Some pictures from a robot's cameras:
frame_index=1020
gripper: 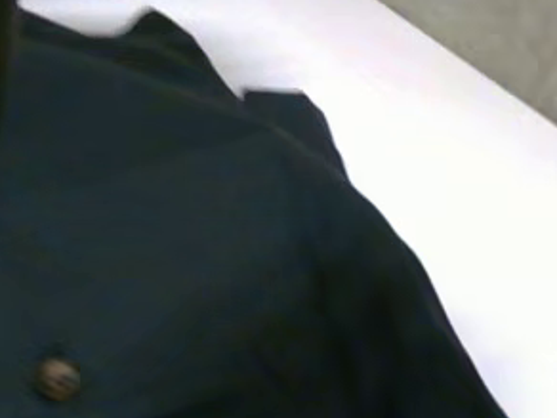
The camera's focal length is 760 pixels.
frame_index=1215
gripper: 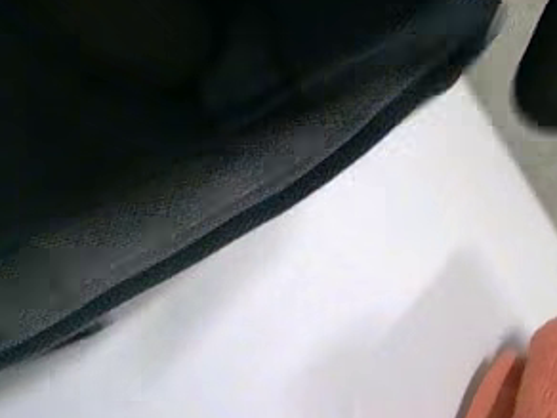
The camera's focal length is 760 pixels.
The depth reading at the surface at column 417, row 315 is 13.0 inches.
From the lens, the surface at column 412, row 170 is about 15.8 inches away.
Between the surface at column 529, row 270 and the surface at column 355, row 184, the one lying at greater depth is the surface at column 529, row 270.
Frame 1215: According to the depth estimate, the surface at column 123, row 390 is 7.7 inches from the camera.
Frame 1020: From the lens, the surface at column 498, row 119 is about 24.7 inches away.
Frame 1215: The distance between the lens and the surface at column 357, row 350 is 11.1 inches.
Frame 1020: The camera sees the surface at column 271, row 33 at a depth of 23.1 inches.
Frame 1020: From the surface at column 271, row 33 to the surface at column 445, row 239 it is 9.3 inches.
